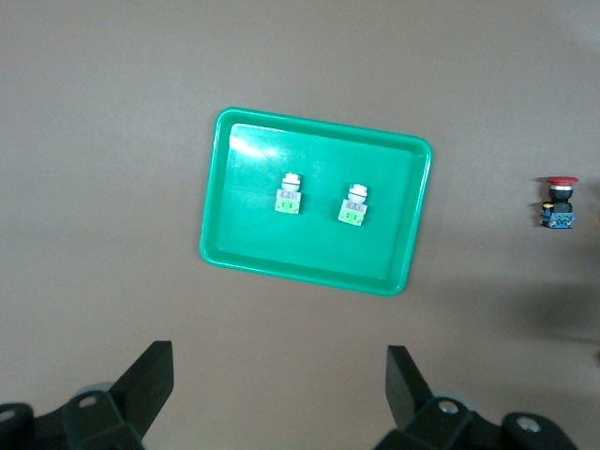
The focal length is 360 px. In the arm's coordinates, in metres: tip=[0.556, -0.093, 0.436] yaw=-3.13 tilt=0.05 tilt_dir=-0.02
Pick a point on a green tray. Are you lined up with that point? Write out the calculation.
Green tray: at (307, 246)
Where the gripper would land: (310, 243)
Error right in the picture: about -0.007 m
Error up in the picture: about -0.005 m
Picture right, in the arm's axes = (cos(yaw), sin(yaw)) = (cos(-3.13), sin(-3.13)) = (-1.000, -0.012)
Picture up, in the arm's axes = (-sin(yaw), cos(yaw)) = (0.012, -1.000)
Move = error right * picture right + error up * picture up = -0.007 * (-1.000, -0.012) + (-0.005) * (0.012, -1.000) = (0.007, 0.005) m
Target = tip + move = (0.556, -0.093) + (0.007, 0.005) = (0.563, -0.088) m
Distance to move = sqrt(0.007^2 + 0.005^2) = 0.009 m
Lined up (within 0.02 m)? 0.009 < 0.02, so yes
